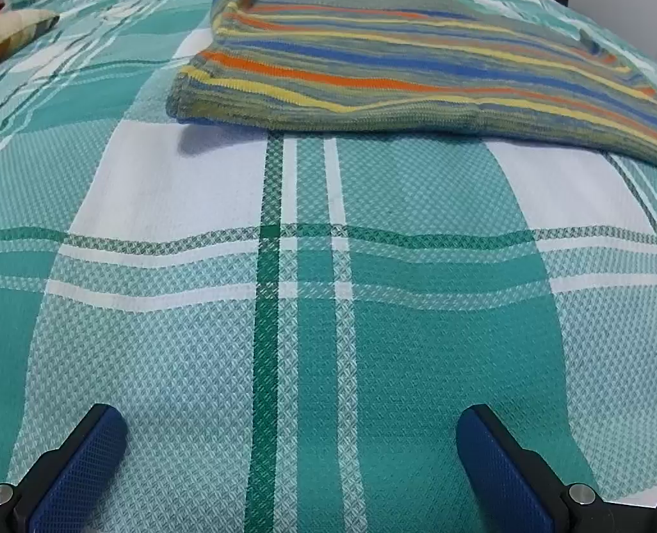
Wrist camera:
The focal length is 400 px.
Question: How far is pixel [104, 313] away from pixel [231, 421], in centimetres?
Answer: 5.3

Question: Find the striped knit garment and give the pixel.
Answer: [422, 65]

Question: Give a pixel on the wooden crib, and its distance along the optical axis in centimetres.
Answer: Not in the image

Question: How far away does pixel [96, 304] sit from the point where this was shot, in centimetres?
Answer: 10.7

